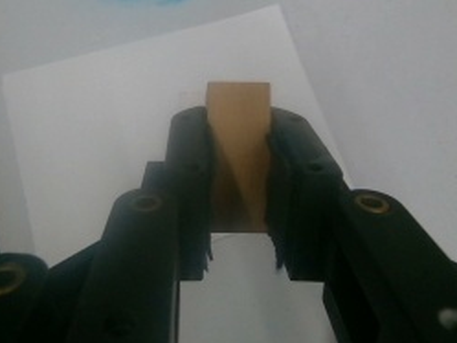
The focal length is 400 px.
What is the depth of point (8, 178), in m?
0.178
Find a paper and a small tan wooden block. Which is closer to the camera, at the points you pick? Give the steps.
Paper: at (94, 103), depth ≈ 19.1 cm
Small tan wooden block: at (245, 171), depth ≈ 9.7 cm
Depths: 9.7 < 19.1
Closer: small tan wooden block
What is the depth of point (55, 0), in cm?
20.7
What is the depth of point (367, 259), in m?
0.060
